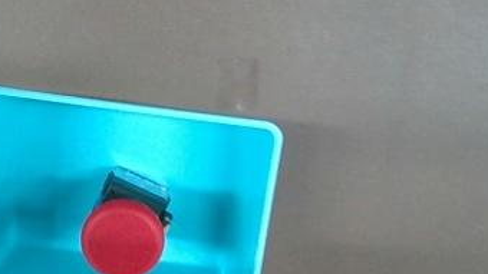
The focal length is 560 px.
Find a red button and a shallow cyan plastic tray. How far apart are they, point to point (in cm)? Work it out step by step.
Red button: at (122, 233), depth ≈ 26.9 cm
Shallow cyan plastic tray: at (42, 151), depth ≈ 33.4 cm
Gap across the image ≈ 6.7 cm
Depth gap = 33.4 - 26.9 = 6.5 cm
Straight-line distance = √(gap across the image² + depth gap²) = √(6.7² + 6.5²) = 9.3 cm
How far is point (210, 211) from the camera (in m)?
0.34
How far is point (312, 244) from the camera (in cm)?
34.3
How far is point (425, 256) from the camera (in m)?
0.34
